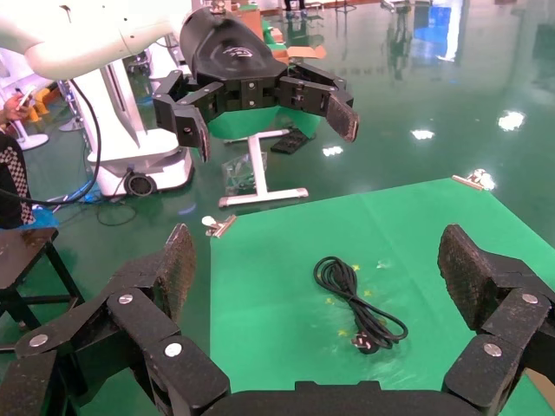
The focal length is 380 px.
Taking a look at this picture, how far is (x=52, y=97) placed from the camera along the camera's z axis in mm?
4506

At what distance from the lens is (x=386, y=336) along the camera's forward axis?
48.7 centimetres

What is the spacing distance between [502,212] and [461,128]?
2.214 m

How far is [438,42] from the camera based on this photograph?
4463mm

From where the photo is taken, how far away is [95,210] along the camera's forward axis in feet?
7.403

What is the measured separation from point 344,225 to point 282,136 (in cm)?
227.1

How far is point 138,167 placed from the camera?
7.488ft

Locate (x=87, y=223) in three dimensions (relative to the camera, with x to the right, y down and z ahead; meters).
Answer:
(-1.064, 0.086, 2.147)

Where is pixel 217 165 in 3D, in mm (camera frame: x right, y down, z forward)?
(-418, -299, 2666)

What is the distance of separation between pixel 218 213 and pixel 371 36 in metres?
3.429

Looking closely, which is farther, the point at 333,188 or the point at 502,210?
the point at 333,188

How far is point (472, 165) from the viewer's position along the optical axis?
7.327ft

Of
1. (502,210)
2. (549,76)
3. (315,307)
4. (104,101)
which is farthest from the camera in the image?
(549,76)

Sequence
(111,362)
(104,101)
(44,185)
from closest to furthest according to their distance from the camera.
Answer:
(111,362) → (104,101) → (44,185)

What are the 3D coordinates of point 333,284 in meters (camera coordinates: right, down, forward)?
(0.090, 0.123, 0.604)

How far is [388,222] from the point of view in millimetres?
737

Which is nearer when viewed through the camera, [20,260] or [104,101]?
[20,260]

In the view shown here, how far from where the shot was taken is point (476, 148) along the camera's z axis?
7.893ft

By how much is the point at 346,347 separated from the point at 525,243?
0.395m

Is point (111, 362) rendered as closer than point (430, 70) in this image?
Yes

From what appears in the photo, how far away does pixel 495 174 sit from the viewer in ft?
6.978

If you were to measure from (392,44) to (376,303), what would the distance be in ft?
14.464

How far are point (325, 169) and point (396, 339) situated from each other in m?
1.966
